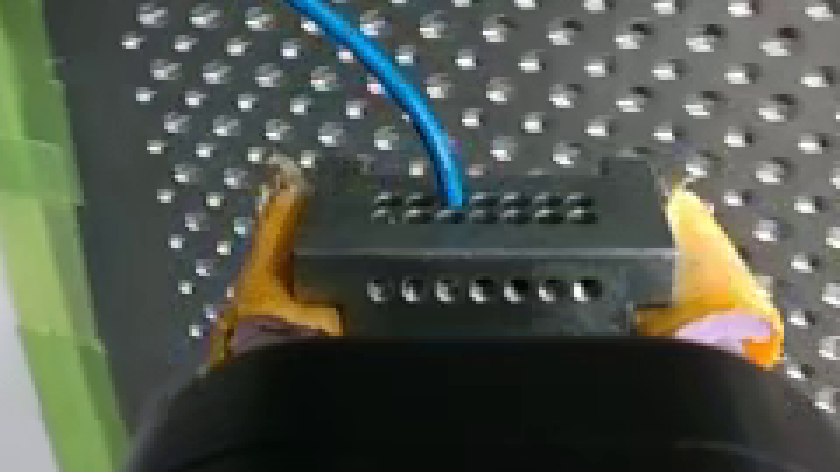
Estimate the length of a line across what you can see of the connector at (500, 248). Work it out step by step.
Real span ≈ 4.0 cm
Edges: (295, 251), (673, 246)
Span in pixels = √((673 − 295)² + (251 − 246)²) = 378 px
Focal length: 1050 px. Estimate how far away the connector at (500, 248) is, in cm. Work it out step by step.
Distance from the camera = focal length × real span / span in pixels = 1050 × 4.0 / 378 = 11.1 cm
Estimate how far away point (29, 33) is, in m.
0.369
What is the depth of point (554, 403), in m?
0.082
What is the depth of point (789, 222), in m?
0.310
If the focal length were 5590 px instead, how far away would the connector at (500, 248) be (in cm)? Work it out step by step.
Distance from the camera = focal length × real span / span in pixels = 5590 × 4.0 / 378 = 59.2 cm
